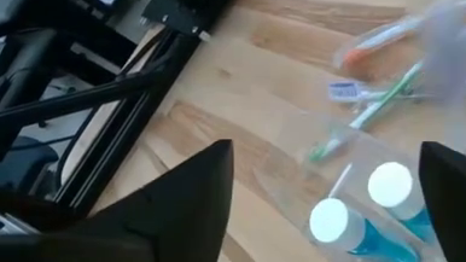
Is the horizontal gap from the white cap at column 336, row 222 to the right edge bigger than half the image width?
Answer:
no
Which thirds line could the white cap at column 336, row 222 reach without crossing the centre of the frame: right or left?
Answer:
right
